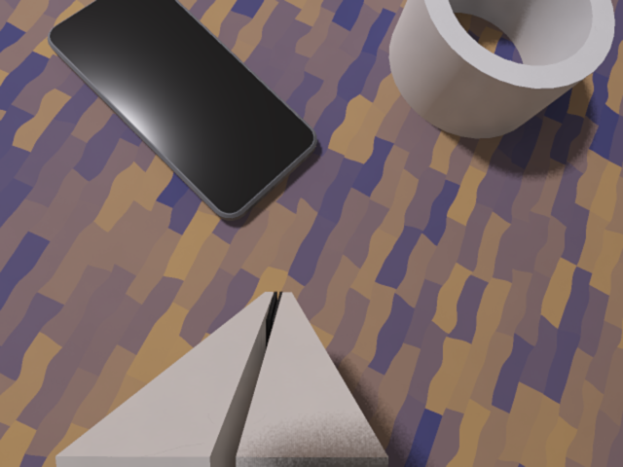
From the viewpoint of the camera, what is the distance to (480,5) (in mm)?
220

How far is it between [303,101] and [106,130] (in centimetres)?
10.5

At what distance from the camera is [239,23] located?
0.678 feet

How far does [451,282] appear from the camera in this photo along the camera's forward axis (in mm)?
187

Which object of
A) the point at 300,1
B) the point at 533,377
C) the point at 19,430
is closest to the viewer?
the point at 19,430

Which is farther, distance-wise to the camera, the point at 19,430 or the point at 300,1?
the point at 300,1

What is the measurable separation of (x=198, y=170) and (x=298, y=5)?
12.3 cm

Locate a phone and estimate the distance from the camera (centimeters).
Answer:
[186, 98], 18.4 centimeters

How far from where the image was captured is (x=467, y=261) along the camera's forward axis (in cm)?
19.1

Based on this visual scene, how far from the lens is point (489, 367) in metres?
0.18

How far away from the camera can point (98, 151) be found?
0.593ft

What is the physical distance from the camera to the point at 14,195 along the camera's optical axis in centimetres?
17.2

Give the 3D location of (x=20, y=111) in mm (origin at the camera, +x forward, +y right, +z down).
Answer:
(181, -149, -62)

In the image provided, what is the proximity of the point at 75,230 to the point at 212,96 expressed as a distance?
9.5 centimetres

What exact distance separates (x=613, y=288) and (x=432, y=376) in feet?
0.39

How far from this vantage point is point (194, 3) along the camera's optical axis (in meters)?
0.21

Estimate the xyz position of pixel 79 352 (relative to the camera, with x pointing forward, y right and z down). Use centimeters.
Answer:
(16.0, -10.5, 5.4)

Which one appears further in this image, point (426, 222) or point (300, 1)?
point (300, 1)
